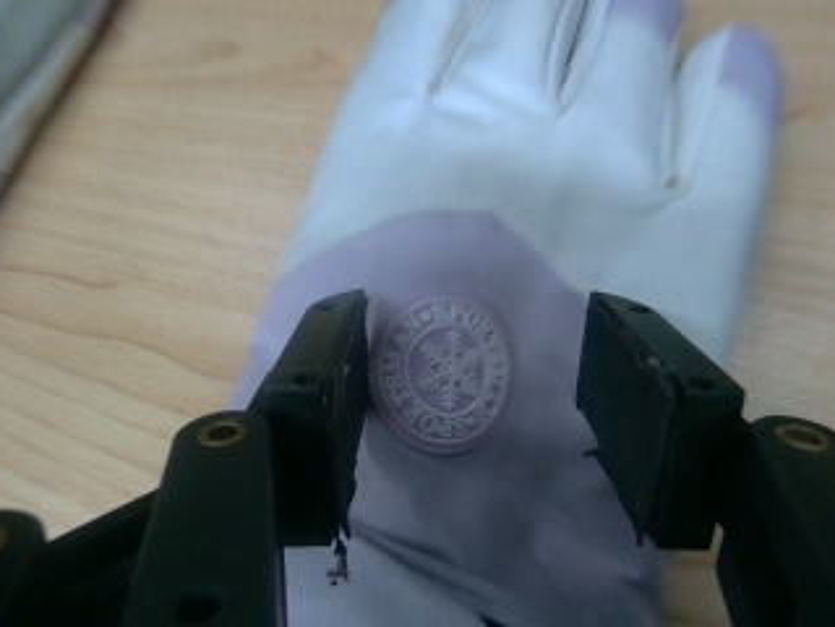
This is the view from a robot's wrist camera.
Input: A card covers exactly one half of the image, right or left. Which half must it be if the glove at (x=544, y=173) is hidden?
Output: Right.
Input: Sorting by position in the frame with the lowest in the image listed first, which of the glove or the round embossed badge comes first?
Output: The round embossed badge.
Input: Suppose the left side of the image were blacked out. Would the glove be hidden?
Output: No.
